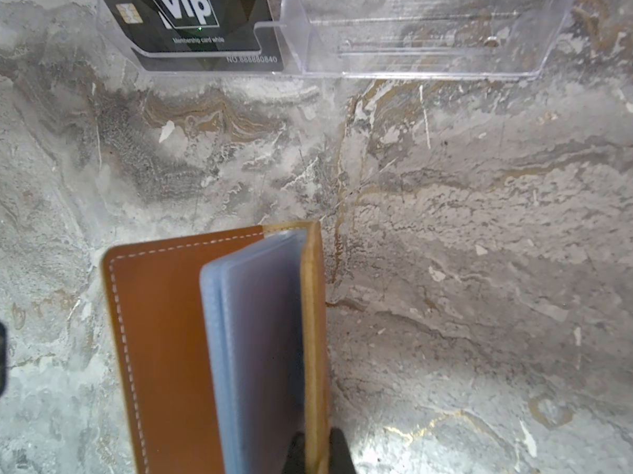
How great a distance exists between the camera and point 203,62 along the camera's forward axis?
18.2cm

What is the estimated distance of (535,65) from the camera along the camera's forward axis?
5.53 inches

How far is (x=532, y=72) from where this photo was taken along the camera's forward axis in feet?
0.461

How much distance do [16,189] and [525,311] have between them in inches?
11.86

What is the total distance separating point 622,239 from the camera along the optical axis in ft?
0.425

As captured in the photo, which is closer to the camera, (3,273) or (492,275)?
(492,275)

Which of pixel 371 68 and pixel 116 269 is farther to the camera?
pixel 371 68

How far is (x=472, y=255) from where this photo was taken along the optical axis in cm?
14.4

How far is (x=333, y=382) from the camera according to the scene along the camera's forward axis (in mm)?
159

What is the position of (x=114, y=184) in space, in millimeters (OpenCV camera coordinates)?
(-118, -29, 206)

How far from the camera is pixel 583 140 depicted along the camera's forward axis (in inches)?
5.30

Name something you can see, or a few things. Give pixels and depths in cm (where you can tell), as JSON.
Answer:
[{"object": "acrylic rack", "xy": [423, 13]}, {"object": "black card", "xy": [189, 1], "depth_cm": 15.8}]

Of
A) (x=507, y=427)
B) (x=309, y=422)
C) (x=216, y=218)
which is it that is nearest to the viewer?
(x=309, y=422)

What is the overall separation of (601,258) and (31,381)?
12.29 inches

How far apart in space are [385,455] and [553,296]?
93 millimetres

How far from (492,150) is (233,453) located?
13.8 cm

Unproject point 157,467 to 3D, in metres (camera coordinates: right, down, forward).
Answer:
(-0.051, 0.070, 0.110)

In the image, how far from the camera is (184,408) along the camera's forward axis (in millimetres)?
114
